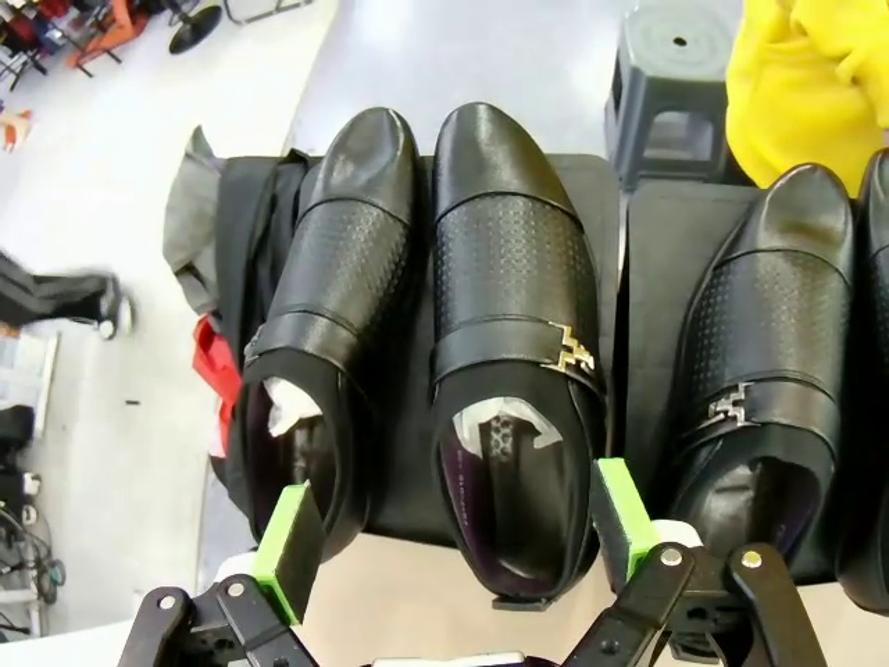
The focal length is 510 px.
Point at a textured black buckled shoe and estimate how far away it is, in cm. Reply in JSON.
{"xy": [350, 271], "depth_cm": 25.9}
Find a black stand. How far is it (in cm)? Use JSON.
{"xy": [202, 24], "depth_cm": 206.7}
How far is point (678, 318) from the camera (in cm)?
26.7
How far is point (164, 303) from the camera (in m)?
1.702
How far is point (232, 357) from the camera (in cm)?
81.0
